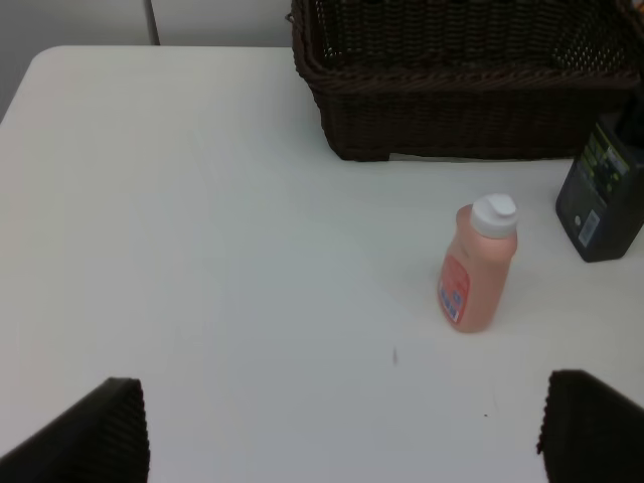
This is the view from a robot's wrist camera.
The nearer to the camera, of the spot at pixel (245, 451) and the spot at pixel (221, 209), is the spot at pixel (245, 451).
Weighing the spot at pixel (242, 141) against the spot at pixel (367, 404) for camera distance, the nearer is the spot at pixel (367, 404).
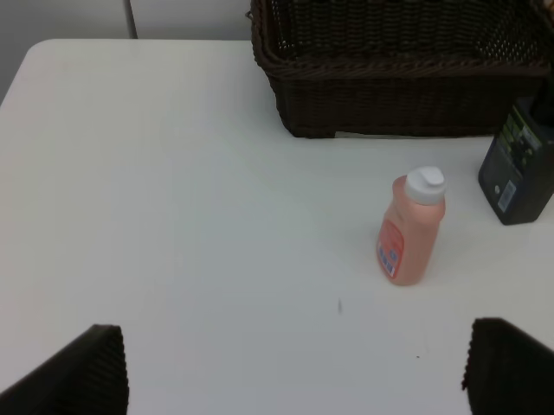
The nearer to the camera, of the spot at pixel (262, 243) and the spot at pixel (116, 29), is the spot at pixel (262, 243).
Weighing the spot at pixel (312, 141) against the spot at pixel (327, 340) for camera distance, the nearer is the spot at pixel (327, 340).
